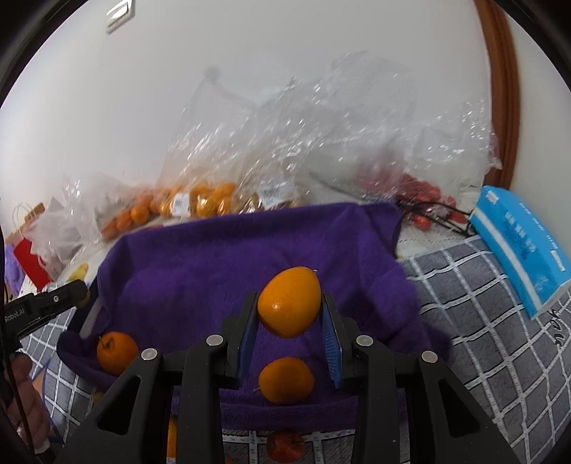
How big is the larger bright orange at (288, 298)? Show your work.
Real size ≈ 3.1 cm
Edges: (270, 280), (312, 322)
Size in the image = √((312 − 270)² + (322 − 280)²) = 59 px
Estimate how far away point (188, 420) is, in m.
0.040
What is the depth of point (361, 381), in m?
0.065
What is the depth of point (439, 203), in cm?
24.4
